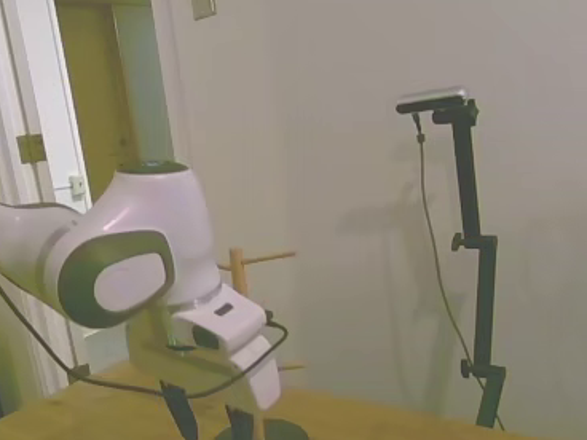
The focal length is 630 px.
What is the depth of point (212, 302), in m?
0.628
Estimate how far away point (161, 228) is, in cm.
57.5
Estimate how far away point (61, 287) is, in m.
0.534
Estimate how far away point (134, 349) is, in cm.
73.2
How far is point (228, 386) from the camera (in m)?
0.645
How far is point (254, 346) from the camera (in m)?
0.618
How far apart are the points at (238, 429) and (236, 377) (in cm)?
8.4
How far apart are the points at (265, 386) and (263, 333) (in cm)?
5.2
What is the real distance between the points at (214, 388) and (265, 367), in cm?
7.0
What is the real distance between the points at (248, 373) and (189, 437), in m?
0.188
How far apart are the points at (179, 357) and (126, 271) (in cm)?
16.6
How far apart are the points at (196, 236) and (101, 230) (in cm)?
9.6
